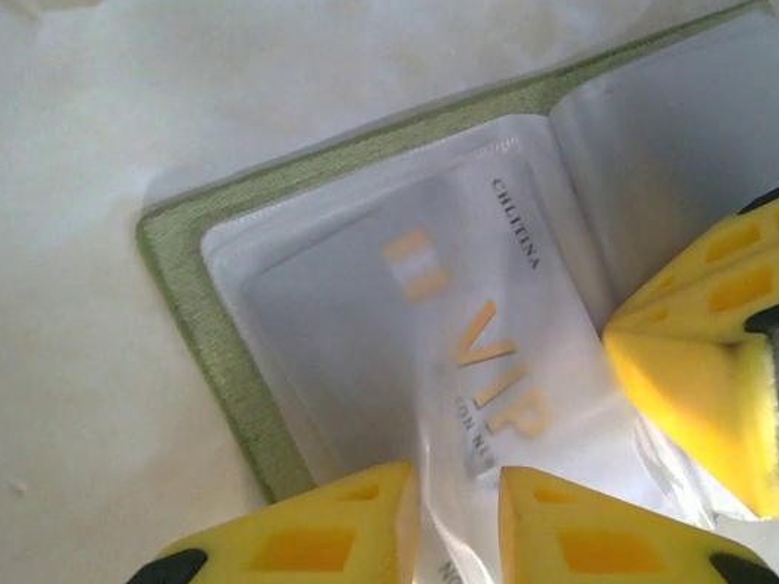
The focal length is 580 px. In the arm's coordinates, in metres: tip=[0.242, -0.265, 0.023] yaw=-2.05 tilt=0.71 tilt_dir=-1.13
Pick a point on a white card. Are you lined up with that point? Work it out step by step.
White card: pixel (477, 354)
Where the gripper would land if it went straight down: (439, 485)
Error right in the picture: about 0.008 m
Error up in the picture: about 0.022 m
Picture right, in the arm's axes = (cos(yaw), sin(yaw)) = (cos(-2.05), sin(-2.05)) = (-0.461, -0.887)
Picture up, in the arm's axes = (-sin(yaw), cos(yaw)) = (0.887, -0.461)
Move = error right * picture right + error up * picture up = 0.008 * (-0.461, -0.887) + 0.022 * (0.887, -0.461) = (0.016, -0.017) m
New position = tip + move = (0.242, -0.265) + (0.016, -0.017) = (0.258, -0.282) m
Distance to move = sqrt(0.016^2 + (-0.017)^2) = 0.023 m
Lined up (within 0.02 m)? 0.023 >= 0.02, so no
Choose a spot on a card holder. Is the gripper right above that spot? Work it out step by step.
Card holder: pixel (195, 338)
Where the gripper would land if it went straight down: (439, 485)
Error right in the picture: about -0.039 m
Error up in the picture: about 0.025 m
Picture right, in the arm's axes = (cos(yaw), sin(yaw)) = (cos(-2.05), sin(-2.05)) = (-0.461, -0.887)
Picture up, in the arm's axes = (-sin(yaw), cos(yaw)) = (0.887, -0.461)
Move = error right * picture right + error up * picture up = -0.039 * (-0.461, -0.887) + 0.025 * (0.887, -0.461) = (0.040, 0.023) m
New position = tip + move = (0.242, -0.265) + (0.040, 0.023) = (0.282, -0.242) m
Distance to move = sqrt(0.040^2 + 0.023^2) = 0.046 m
Lined up (within 0.02 m)? 0.046 >= 0.02, so no
